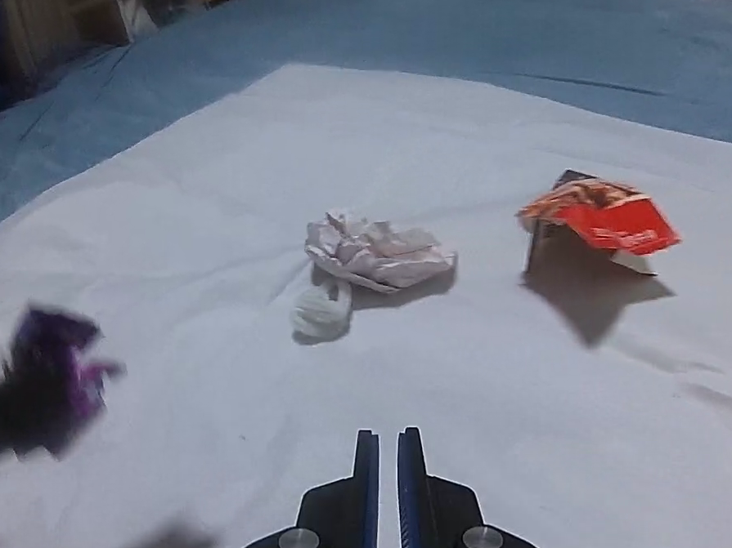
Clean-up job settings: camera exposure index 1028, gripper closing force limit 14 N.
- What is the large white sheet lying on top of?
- The white sheet is lying on a blue surface that looks like fabric.
- Distance from the blue cover located at (464, 32) to the crumpled white paper wad located at (374, 256)?
- 67.1 centimetres
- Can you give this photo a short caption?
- A gripper faces scattered scraps of litter on a white sheet.
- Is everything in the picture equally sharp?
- No, the dark purple item at the left is noticeably more blurred than the items in the middle.
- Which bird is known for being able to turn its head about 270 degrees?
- The owl
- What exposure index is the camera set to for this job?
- The camera's exposure index is set to 1028.
